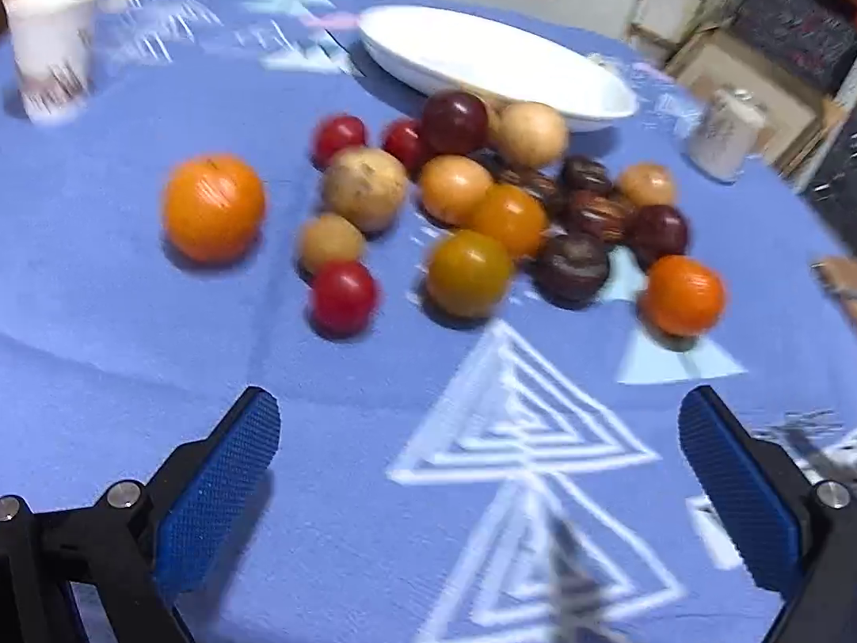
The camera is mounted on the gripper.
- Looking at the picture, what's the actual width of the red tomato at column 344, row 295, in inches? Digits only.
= 1.1
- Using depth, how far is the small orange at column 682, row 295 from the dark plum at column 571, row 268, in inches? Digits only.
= 2.3
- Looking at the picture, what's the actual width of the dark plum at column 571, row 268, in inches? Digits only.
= 1.4
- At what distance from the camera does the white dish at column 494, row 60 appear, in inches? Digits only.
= 19.0
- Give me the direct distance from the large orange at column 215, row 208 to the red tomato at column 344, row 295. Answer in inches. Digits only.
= 2.5
